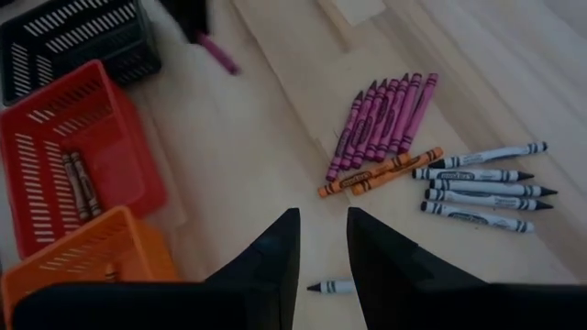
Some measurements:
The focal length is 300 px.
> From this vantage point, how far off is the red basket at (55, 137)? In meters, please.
0.311 meters
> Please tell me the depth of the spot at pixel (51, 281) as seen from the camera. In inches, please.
10.0 inches
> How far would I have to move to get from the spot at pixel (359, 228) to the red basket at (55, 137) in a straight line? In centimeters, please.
35.4 centimeters
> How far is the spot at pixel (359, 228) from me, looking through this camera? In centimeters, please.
8.8 centimeters
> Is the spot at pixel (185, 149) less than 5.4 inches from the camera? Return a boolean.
false
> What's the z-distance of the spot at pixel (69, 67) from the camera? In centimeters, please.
35.4 centimeters
